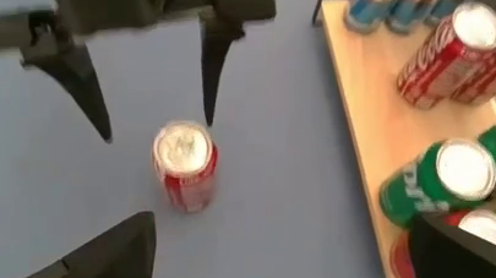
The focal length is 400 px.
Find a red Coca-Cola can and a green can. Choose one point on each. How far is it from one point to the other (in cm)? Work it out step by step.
Red Coca-Cola can: pixel (184, 145), depth: about 36.8 cm
Green can: pixel (445, 181), depth: about 34.1 cm
Gap in the image plane: about 23.2 cm
Depth gap = 36.8 - 34.1 = 2.7 cm
Distance = sqrt(gap in the image plane^2 + depth gap^2) = sqrt(23.2^2 + 2.7^2) = 23.4 cm
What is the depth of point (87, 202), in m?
0.466
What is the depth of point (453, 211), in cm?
35.4
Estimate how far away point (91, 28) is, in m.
0.208
